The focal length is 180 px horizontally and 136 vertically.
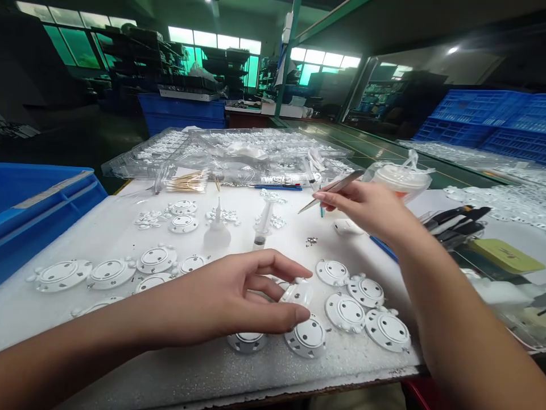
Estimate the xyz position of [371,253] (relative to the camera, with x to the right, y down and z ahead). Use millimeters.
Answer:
(152, 100, 287)

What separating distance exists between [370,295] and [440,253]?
0.10 metres

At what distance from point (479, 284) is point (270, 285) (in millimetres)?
248

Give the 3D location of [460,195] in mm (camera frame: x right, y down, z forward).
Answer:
(513, -37, 516)

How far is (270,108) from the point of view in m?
1.57

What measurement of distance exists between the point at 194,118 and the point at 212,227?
1702mm

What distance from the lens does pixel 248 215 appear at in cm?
32.1

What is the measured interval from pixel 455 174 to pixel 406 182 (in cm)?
92.4

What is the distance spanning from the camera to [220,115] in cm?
150.5

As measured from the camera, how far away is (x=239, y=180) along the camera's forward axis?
1.302ft

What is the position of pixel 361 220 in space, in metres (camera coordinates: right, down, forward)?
(0.092, 0.022, 0.194)

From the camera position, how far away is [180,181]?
354 millimetres

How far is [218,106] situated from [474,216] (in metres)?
1.76

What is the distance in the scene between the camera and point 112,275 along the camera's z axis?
0.603ft

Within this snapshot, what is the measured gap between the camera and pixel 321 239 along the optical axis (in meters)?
0.30

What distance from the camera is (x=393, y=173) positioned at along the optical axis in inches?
12.36

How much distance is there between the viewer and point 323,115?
72.64 inches

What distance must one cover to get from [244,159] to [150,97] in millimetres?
1552
